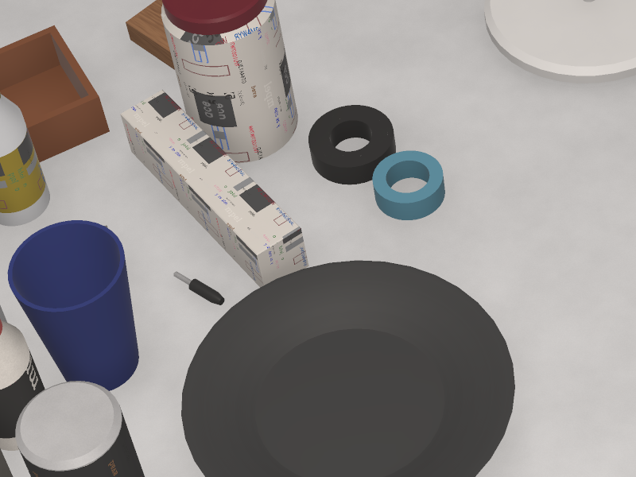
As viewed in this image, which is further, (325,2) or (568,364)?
(325,2)

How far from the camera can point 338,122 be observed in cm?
144.1

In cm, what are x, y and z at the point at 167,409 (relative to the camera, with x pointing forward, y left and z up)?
(131.0, 10.3, -11.7)

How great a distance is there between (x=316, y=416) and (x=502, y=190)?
236 millimetres

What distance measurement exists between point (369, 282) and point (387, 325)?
0.035m

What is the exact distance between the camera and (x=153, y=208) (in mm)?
1433

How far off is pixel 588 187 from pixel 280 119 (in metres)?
0.234

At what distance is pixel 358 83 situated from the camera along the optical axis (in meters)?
1.492

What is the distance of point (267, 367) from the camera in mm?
1316

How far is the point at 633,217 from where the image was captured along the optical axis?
1368mm

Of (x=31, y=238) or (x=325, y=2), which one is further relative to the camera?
(x=325, y=2)

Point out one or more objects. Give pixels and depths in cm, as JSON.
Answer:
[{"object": "plate", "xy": [350, 378], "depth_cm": 130.2}]

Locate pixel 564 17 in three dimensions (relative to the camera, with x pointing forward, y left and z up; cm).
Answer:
(148.5, -19.2, 17.2)

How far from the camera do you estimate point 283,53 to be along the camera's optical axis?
1407 millimetres

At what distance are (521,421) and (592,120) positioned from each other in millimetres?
279

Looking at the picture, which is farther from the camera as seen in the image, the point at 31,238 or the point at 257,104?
the point at 257,104

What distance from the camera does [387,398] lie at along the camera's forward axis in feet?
4.223

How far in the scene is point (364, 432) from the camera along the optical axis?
127.1 centimetres
